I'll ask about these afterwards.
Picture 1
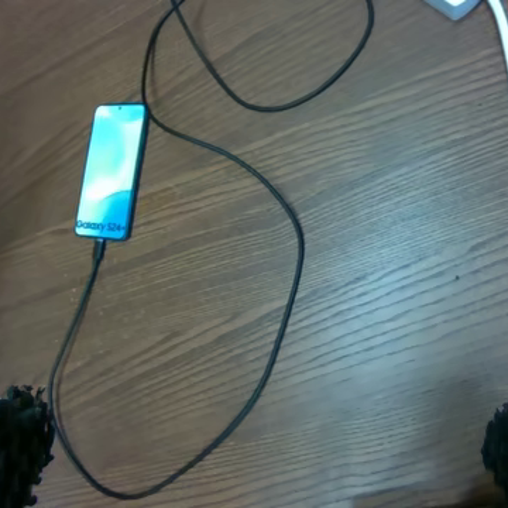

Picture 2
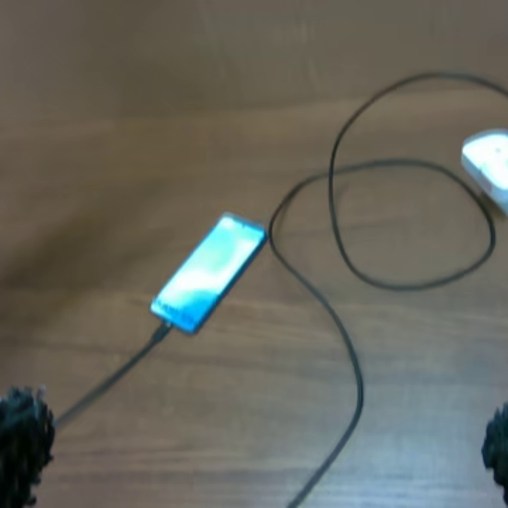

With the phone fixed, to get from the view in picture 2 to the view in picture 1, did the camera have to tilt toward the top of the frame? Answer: no
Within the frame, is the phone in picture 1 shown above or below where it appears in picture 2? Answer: above
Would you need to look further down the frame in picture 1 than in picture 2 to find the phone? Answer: no
